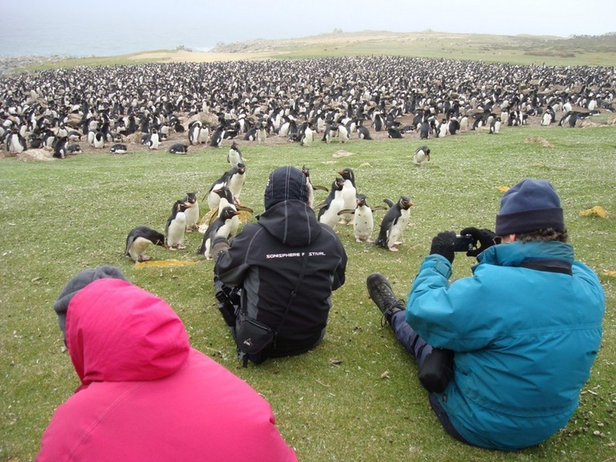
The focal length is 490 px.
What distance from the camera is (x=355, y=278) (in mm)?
6805

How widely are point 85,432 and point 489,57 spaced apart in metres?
85.3

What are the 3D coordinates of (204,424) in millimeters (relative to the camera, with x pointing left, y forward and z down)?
(397, 1889, 742)

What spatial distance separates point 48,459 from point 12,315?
482cm

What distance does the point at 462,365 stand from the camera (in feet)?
11.2

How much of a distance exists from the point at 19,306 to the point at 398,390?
4747 mm

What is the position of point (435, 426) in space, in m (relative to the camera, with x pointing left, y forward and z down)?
(-0.99, 3.84, 1.52)

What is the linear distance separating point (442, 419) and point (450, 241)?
139 centimetres

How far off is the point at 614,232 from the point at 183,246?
7.86 meters

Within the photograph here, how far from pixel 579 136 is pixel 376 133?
9261 mm

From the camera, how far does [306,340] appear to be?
15.1ft

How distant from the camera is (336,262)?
4.18m

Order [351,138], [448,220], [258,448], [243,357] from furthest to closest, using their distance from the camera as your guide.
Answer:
1. [351,138]
2. [448,220]
3. [243,357]
4. [258,448]

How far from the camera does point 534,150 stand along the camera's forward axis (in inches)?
645

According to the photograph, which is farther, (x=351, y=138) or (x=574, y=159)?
(x=351, y=138)

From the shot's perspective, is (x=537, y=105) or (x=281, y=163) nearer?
(x=281, y=163)

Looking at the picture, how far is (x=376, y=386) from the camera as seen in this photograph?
436 cm

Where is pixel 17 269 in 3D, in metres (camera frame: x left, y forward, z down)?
(4.32, 7.34, 0.58)

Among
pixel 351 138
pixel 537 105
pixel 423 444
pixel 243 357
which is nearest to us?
pixel 423 444

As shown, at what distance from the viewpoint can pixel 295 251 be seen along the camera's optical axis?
400 cm

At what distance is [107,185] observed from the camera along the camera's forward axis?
1242cm

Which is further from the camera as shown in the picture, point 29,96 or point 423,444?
point 29,96

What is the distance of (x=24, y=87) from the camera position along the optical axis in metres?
47.8
